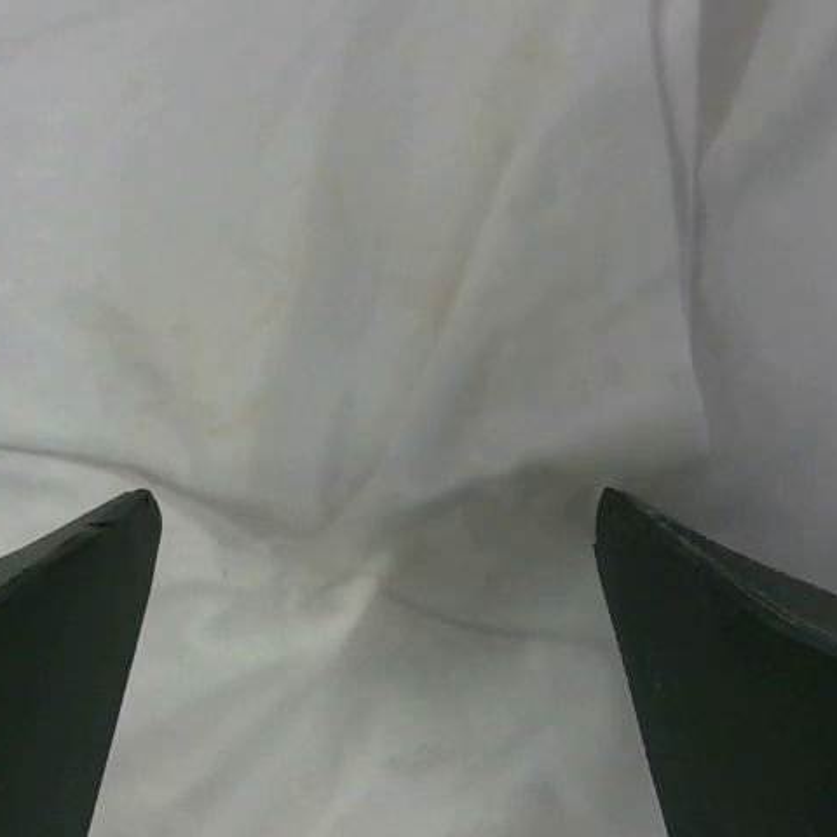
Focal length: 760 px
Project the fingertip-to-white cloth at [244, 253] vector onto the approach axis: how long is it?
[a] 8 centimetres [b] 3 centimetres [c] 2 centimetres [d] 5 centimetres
a
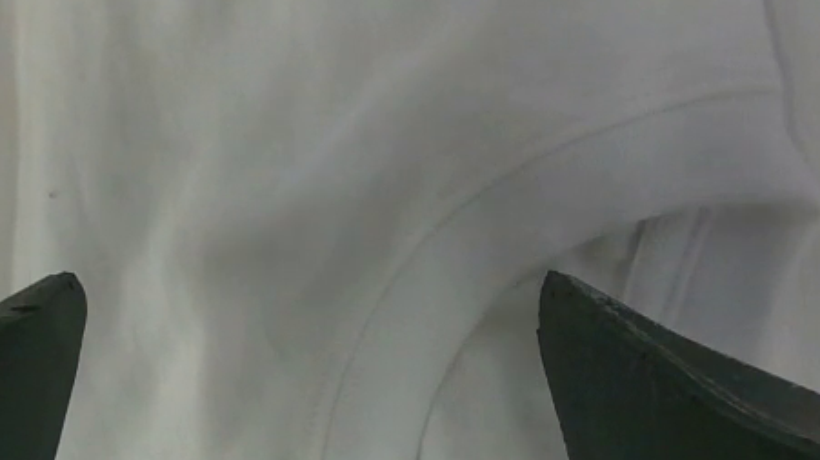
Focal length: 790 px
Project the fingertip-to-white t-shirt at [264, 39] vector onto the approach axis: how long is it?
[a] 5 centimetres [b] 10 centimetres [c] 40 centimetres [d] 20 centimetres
a
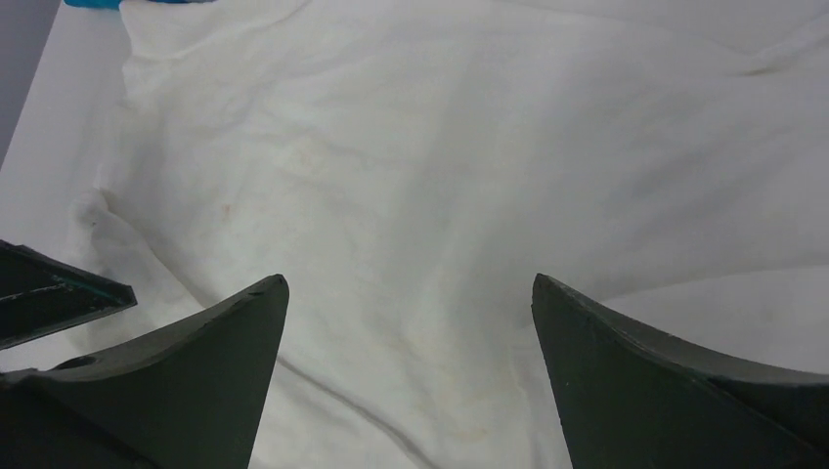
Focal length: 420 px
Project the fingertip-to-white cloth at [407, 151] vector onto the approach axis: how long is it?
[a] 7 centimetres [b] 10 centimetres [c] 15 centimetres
b
